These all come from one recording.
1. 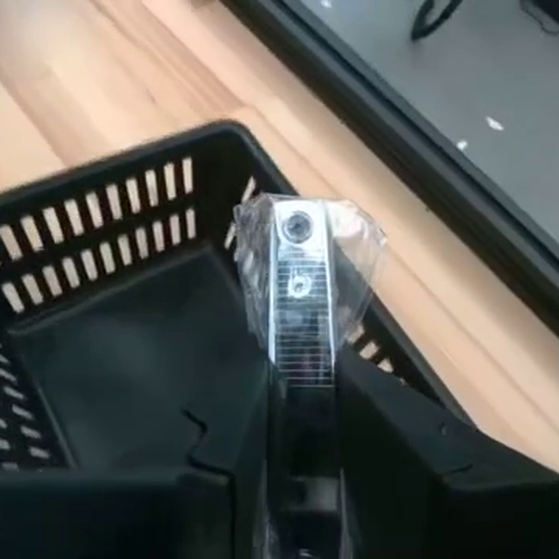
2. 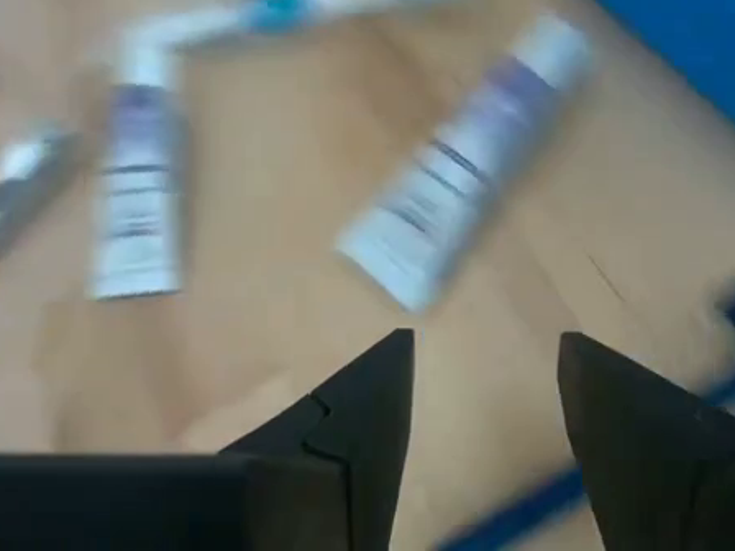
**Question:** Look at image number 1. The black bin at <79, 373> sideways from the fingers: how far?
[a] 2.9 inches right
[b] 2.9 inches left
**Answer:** b

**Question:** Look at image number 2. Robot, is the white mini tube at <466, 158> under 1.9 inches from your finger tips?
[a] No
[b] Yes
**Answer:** a

